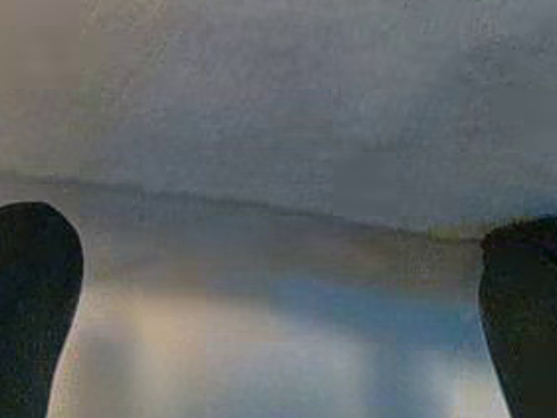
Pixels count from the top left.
For this image, determine the depth of the spot at pixel column 66, row 56.
About 89 mm.
Would you say the spot at pixel column 197, row 361 or the spot at pixel column 52, row 276 is farther from the camera?
The spot at pixel column 197, row 361.
Does the spot at pixel column 207, row 56 fall at a range of less than 200 mm from the camera?
Yes.
How far away from the viewer does the spot at pixel column 230, row 399 sit?
About 157 mm.
Let me check the distance from the spot at pixel column 66, row 56 to the spot at pixel column 230, row 399.
About 87 mm.
I'd like the distance from the camera to the spot at pixel column 532, row 252.
About 86 mm.
So how far away from us is the spot at pixel column 221, row 165 in this picture?
About 98 mm.
